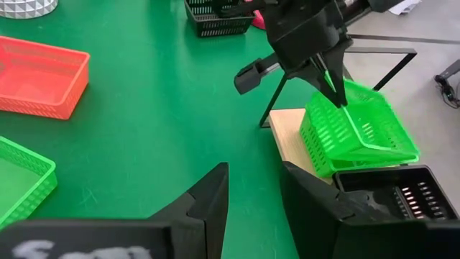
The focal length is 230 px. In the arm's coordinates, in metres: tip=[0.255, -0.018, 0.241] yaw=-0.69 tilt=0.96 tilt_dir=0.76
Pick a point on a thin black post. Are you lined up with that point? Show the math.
Thin black post: at (394, 70)
Where the gripper would land, going straight down: (207, 247)
Error right in the image ≈ 0.279 m
Error up in the image ≈ 0.250 m
Image right, in the arm's axes = (cos(yaw), sin(yaw)) = (cos(-0.69), sin(-0.69)) = (0.771, -0.637)
Image up, in the arm's axes = (-sin(yaw), cos(yaw)) = (0.637, 0.771)
Move = error right × image right + error up × image up = 0.279 × (0.771, -0.637) + 0.250 × (0.637, 0.771) = (0.374, 0.015) m
New position = tip + move = (0.255, -0.018) + (0.374, 0.015) = (0.629, -0.003) m
Length of the move = √(0.374² + 0.015²) = 0.374 m
Lined up (within 0.02 m)? 0.374 ≥ 0.02, so no
